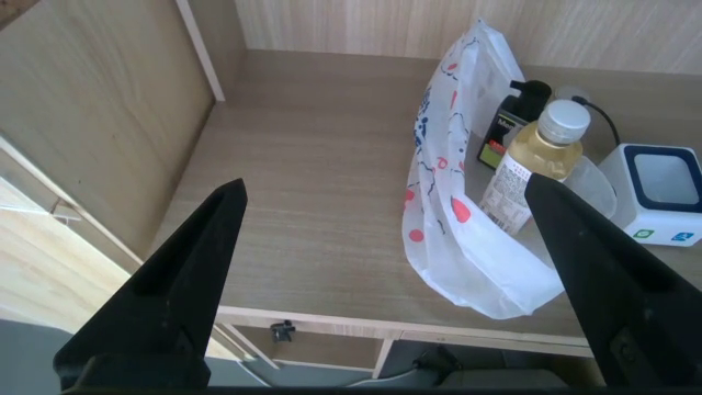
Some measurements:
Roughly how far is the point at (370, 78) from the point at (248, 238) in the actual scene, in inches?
13.8 inches
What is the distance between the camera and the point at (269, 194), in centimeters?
48.1 centimeters
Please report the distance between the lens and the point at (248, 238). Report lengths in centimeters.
44.5 centimeters
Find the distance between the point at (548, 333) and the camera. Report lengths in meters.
0.387 meters
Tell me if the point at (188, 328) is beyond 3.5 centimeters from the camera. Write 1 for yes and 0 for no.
1
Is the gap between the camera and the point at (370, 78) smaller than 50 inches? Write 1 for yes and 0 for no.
1
